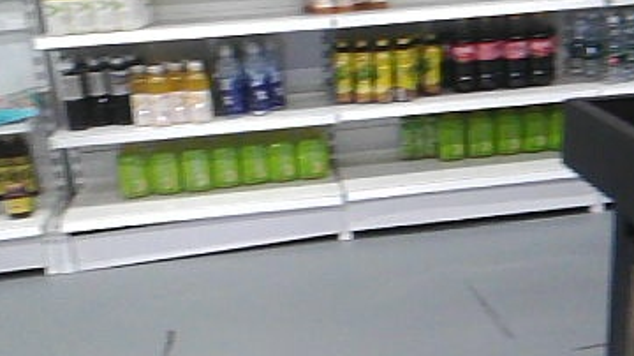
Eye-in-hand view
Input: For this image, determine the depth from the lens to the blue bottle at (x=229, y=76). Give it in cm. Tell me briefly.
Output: That's 281.6 centimetres.
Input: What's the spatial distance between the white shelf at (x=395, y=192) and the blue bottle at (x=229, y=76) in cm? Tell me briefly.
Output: That's roughly 65.4 centimetres.
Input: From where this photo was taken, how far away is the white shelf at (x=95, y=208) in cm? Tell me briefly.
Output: 288.6 centimetres or so.
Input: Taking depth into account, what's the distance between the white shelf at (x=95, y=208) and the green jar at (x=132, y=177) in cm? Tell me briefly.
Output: My estimate is 15.7 centimetres.
